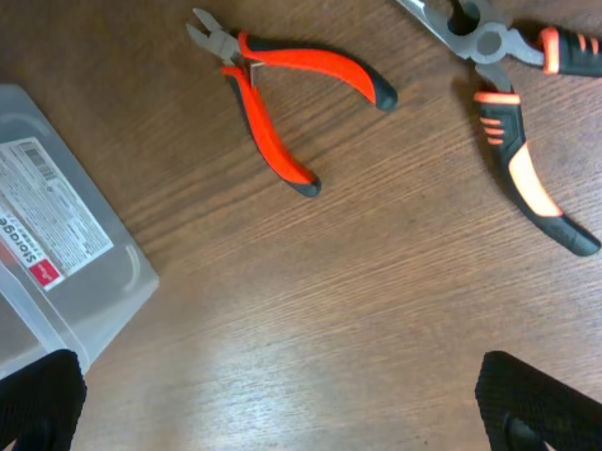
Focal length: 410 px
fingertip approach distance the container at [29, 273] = 10.6 cm
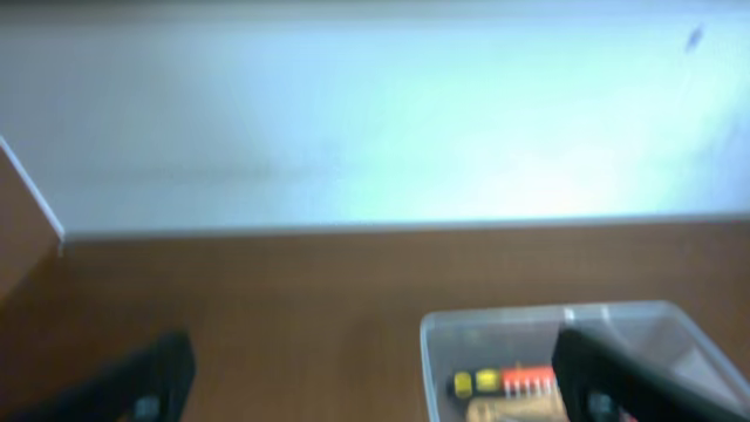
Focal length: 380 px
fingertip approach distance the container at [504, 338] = 28.2 cm
